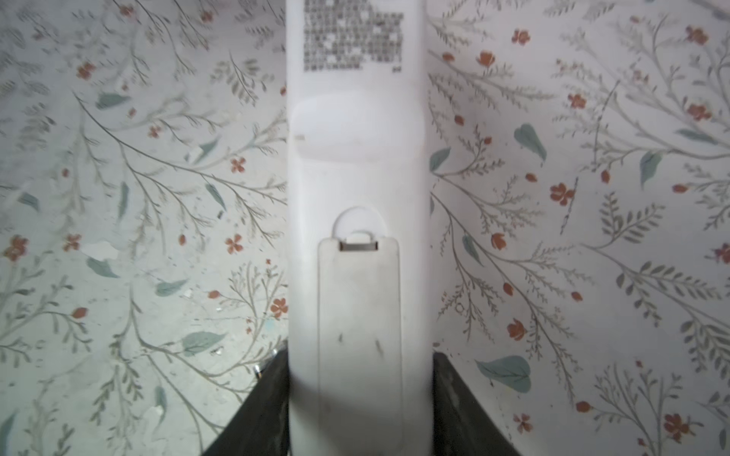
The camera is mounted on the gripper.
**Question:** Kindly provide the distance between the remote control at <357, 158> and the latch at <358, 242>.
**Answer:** ~0.024m

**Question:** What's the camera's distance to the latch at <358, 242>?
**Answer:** ~0.078m

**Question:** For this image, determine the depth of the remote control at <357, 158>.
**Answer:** ~0.079m

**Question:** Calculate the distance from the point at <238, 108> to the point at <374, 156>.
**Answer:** ~0.201m

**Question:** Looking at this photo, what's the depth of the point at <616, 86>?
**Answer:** ~0.212m

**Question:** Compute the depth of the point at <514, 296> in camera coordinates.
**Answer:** ~0.174m

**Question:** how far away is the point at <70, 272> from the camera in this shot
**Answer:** ~0.195m

